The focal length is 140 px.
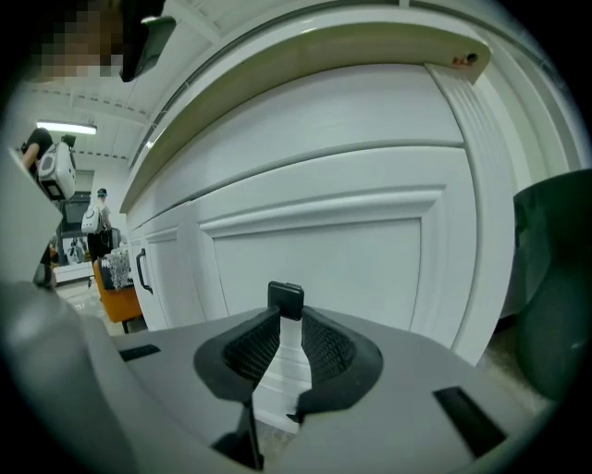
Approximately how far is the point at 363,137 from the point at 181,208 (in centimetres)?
20.3

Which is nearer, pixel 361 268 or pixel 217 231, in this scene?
pixel 361 268

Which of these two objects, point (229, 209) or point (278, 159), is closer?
point (278, 159)

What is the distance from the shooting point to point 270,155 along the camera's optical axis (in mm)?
98

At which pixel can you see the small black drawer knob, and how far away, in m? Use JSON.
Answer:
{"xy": [285, 299], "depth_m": 0.104}

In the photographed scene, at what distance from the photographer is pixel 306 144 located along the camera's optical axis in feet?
0.288

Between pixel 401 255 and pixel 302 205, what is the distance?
86mm

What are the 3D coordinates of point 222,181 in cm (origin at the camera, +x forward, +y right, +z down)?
(11.9, -6.8, -5.3)

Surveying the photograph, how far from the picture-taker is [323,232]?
10.4 centimetres

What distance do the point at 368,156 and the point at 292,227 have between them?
7.3 cm

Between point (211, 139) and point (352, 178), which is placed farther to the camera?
point (211, 139)

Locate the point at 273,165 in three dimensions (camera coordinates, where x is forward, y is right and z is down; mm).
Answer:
(101, -16, -57)

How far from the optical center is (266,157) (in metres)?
0.099

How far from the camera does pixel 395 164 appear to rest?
2.72 inches

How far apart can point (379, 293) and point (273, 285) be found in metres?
0.085

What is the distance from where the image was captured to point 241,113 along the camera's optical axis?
102 mm

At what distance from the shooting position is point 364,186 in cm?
7.8

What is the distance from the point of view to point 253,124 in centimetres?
9.9
